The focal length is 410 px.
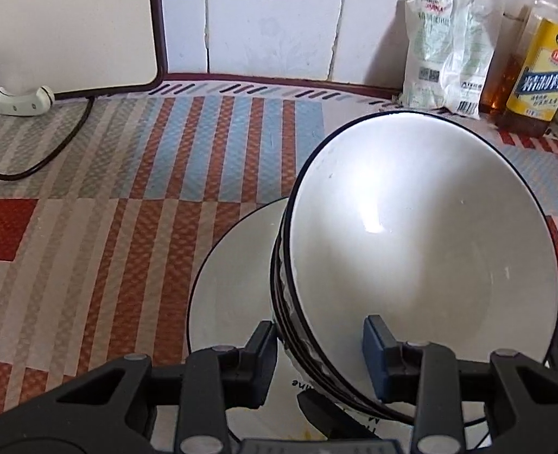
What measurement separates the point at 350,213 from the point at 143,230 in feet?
0.711

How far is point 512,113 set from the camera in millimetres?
423

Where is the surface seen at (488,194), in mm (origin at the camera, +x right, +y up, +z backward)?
(88, 14, -157)

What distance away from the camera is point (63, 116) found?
41.5 centimetres

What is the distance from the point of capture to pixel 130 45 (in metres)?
0.392

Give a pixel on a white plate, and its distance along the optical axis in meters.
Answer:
(232, 291), 0.236 meters

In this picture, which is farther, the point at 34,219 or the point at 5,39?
the point at 5,39

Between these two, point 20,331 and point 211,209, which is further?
point 211,209

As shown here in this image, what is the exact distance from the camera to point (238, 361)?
0.104m

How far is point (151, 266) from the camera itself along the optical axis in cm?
30.5

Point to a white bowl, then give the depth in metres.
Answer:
(422, 247), 0.170 metres

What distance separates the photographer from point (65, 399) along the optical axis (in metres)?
0.074

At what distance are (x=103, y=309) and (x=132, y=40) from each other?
28.1 cm

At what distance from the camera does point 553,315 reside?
0.440 feet

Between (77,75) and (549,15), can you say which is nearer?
(549,15)

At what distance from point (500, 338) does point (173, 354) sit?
0.205m

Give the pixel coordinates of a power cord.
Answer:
[11, 177]

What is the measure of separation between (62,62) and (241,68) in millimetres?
218

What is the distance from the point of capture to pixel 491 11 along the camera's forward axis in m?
0.376

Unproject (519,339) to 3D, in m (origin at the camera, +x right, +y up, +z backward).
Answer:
(0.096, -0.045, -0.140)
